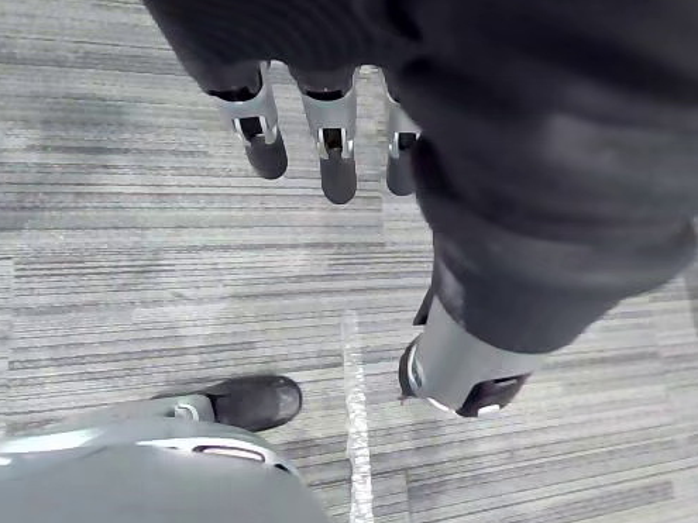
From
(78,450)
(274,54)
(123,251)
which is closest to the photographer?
(274,54)

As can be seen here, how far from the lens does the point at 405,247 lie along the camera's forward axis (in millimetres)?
679

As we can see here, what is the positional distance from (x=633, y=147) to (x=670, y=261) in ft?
0.076

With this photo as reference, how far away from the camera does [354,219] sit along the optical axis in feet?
2.192

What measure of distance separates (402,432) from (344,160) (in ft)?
1.839

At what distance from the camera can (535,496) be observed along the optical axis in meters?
0.672

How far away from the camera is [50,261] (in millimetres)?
585

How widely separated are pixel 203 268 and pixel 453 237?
0.577 m

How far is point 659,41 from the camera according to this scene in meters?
0.046

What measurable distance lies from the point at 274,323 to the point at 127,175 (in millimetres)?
285

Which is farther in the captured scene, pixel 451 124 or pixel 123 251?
pixel 123 251

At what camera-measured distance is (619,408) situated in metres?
0.725

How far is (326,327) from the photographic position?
638 mm

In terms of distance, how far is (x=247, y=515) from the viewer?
0.168m

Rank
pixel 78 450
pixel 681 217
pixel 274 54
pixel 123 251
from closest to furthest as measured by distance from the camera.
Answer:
1. pixel 681 217
2. pixel 274 54
3. pixel 78 450
4. pixel 123 251

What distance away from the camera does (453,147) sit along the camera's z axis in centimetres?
6.8

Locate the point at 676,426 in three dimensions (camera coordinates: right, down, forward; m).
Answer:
(0.605, 0.306, 0.746)

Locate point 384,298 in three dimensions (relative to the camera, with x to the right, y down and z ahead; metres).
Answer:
(0.056, 0.057, 0.661)

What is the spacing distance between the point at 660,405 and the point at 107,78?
1055mm

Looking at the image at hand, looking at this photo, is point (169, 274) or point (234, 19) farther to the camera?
point (169, 274)

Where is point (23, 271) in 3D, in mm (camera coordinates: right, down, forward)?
(-406, 11, 579)

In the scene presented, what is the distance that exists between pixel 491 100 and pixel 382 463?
0.653 meters

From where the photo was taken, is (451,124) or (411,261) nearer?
(451,124)
